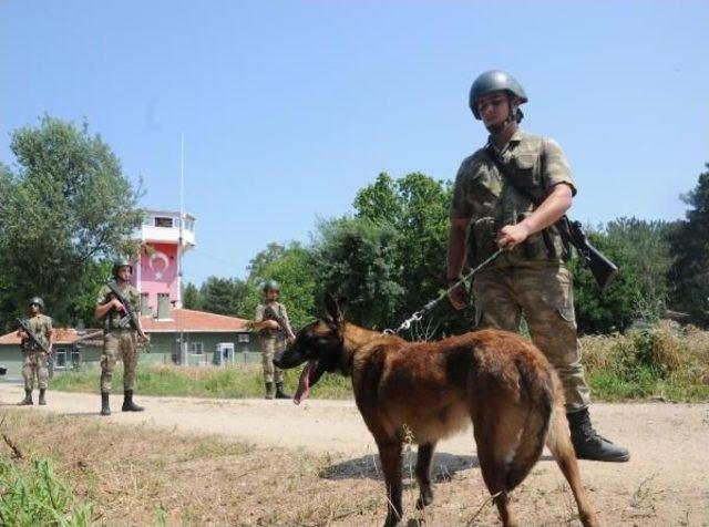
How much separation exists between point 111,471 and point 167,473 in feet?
1.84

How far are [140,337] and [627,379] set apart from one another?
858cm

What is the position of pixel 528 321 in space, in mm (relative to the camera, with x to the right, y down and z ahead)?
(1279, 426, 5062)

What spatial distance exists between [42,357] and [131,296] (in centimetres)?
549

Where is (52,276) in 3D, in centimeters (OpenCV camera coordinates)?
(-1306, 55, 2988)

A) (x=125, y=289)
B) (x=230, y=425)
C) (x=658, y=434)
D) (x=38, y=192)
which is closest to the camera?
(x=658, y=434)

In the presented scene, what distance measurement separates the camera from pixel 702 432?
7.10 metres

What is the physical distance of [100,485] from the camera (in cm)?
592

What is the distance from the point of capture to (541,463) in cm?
523

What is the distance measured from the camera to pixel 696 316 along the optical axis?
48531 millimetres

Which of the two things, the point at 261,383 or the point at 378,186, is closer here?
the point at 261,383

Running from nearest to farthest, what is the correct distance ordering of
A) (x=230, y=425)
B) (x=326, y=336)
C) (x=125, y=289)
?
(x=326, y=336) < (x=230, y=425) < (x=125, y=289)

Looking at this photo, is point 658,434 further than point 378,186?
No

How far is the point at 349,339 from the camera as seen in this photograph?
185 inches

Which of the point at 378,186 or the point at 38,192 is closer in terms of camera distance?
the point at 38,192

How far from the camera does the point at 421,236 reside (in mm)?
48812

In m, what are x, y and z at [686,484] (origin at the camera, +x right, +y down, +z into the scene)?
(2.23, 1.48, 4.64)

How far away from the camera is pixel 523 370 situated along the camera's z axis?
370 centimetres

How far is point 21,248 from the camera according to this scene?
29047mm

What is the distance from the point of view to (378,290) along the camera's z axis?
4228 cm

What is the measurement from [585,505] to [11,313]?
34.0 metres

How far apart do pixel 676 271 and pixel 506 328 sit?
58.4 metres

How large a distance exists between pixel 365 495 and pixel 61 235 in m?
27.4
